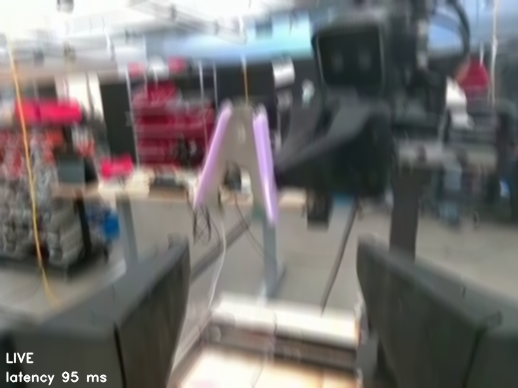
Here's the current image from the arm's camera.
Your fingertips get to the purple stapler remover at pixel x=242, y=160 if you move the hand 0.011 metres left, 0.017 metres up and 0.055 metres forward.
